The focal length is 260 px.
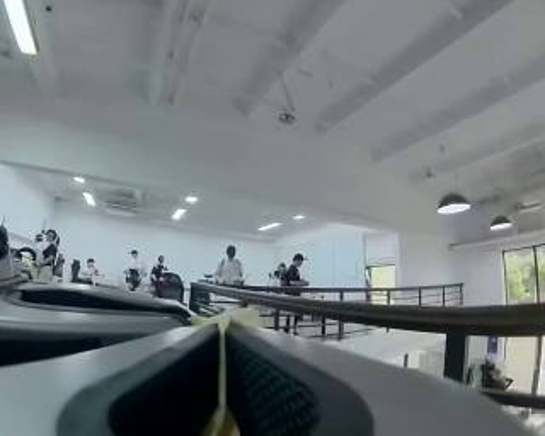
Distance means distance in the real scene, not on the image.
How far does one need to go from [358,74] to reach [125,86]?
3.189 meters

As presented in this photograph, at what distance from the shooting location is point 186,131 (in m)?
3.307

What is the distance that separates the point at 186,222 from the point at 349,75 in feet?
13.665

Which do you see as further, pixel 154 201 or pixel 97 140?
pixel 154 201

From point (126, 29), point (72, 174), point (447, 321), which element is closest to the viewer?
point (447, 321)

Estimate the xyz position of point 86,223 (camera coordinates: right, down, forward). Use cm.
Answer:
(-389.7, 18.4, 450.5)

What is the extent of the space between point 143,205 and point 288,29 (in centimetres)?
417.9

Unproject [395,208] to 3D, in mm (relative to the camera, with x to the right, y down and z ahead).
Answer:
(2608, -172, 5283)

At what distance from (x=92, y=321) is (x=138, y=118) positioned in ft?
11.910

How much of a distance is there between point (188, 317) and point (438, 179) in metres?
6.373

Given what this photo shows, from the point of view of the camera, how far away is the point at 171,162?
3.140 m

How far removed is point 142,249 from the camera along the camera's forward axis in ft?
16.337

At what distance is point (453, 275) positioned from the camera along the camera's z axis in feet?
20.218

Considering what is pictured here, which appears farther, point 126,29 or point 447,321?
point 126,29

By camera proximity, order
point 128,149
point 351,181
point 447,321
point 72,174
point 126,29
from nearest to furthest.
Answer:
point 447,321 → point 126,29 → point 72,174 → point 128,149 → point 351,181

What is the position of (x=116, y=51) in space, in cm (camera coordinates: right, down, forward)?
(-175.5, -194.3, 225.6)

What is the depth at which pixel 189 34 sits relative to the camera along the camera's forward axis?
83.81 inches

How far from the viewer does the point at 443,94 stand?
3.351 metres

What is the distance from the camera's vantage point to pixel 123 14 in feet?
5.978

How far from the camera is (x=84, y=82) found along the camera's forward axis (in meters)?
2.597

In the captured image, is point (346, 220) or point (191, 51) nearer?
point (191, 51)

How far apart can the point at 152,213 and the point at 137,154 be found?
7.550ft

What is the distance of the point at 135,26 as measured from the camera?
1.990 metres
